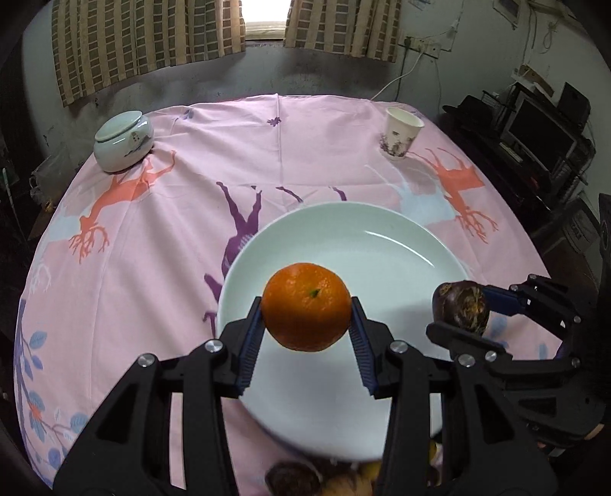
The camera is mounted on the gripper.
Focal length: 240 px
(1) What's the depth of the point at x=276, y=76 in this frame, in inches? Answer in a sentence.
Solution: It's roughly 32 inches from the lens.
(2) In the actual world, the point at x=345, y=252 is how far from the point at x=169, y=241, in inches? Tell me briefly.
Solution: Around 8 inches, point to point.
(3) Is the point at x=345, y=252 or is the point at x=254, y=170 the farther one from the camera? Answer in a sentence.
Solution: The point at x=254, y=170, it's more distant.
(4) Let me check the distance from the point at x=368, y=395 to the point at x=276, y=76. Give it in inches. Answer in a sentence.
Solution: The distance is about 43 inches.
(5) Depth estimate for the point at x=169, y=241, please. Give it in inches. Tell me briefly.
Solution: Approximately 10 inches.
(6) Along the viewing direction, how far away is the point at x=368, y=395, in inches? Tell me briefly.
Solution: 7 inches, roughly.
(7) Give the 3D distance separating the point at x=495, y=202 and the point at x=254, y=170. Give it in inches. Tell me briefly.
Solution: Around 17 inches.
